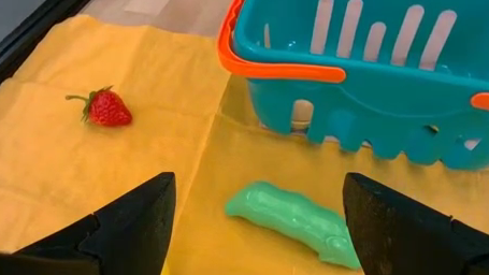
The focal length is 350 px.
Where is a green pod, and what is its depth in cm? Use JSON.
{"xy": [297, 216], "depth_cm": 21.4}
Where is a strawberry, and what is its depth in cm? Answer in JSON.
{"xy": [104, 107], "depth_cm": 28.2}
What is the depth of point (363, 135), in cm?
23.8
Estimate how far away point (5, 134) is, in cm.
29.2
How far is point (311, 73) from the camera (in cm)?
18.9
